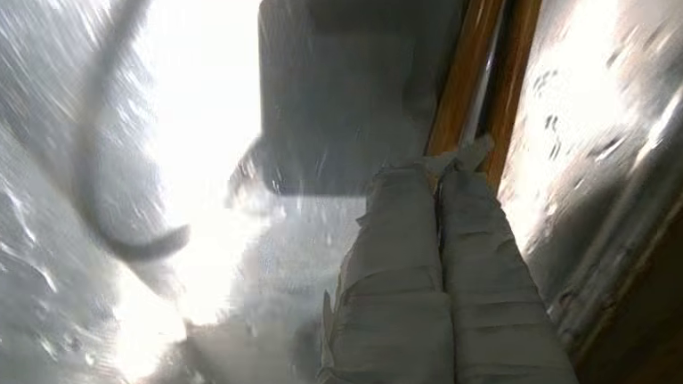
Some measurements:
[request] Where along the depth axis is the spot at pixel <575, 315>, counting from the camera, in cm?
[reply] ~17.1 cm
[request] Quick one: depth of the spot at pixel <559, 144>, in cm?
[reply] ~15.0 cm
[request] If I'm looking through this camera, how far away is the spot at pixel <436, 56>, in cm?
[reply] ~14.3 cm
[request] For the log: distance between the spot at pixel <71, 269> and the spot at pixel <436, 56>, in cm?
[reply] ~12.3 cm
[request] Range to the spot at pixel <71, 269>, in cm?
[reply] ~17.5 cm
